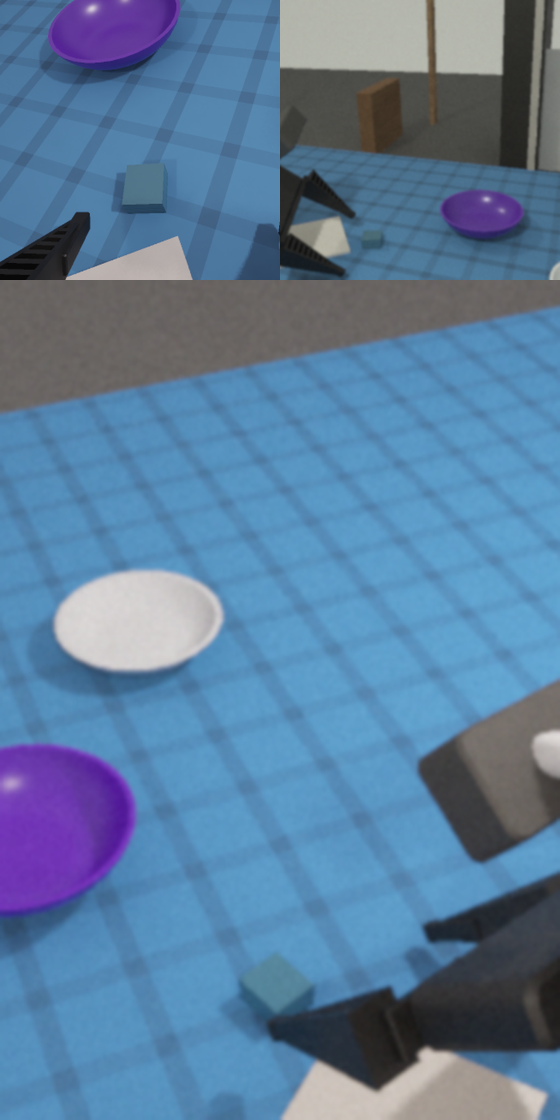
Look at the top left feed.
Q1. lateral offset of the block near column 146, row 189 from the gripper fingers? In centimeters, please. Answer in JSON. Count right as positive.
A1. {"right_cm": -2}

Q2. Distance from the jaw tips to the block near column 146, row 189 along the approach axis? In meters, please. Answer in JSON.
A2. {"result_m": 0.02}

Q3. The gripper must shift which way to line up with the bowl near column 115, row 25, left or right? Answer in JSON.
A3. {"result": "left"}

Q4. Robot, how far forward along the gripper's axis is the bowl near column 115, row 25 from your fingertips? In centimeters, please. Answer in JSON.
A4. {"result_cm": 15}

